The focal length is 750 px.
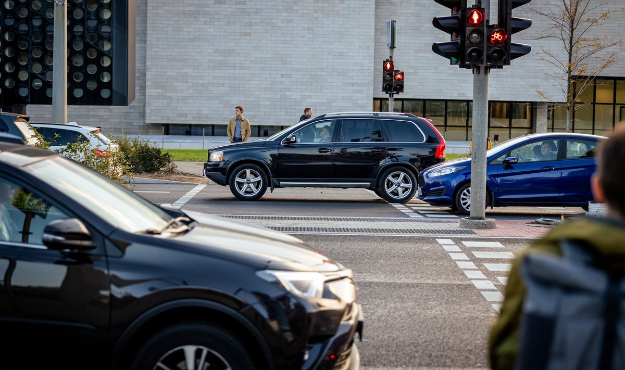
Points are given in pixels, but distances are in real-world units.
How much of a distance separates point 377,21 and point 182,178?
28.2 metres

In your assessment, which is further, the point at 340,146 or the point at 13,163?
the point at 340,146

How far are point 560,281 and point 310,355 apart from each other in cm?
206

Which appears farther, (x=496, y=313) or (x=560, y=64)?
(x=560, y=64)

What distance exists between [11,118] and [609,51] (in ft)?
141

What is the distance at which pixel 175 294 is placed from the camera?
11.3ft

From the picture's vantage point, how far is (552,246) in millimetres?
1789

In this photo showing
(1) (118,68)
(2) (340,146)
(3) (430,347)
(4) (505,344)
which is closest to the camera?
(4) (505,344)

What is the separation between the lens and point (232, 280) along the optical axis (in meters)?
3.51

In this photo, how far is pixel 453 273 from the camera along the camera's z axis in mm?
8023

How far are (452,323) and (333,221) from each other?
636 centimetres

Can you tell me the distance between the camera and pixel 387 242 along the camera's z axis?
10.1 metres

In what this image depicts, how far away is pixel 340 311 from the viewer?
3.77 meters

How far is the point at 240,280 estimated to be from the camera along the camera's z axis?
139 inches

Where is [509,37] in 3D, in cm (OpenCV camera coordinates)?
(300, -225, 1141)

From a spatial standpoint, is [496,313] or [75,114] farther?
[75,114]

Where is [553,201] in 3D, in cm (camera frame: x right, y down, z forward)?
(428, 29, 1330)

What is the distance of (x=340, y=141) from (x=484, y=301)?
9.23 meters

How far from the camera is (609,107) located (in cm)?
5091

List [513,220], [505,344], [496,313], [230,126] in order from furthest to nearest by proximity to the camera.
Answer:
[230,126]
[513,220]
[496,313]
[505,344]

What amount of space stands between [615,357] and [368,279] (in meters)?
5.97

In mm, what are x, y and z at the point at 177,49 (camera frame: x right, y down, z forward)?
(-8037, -8052, 44500)

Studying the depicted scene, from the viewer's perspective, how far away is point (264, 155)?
1554 cm
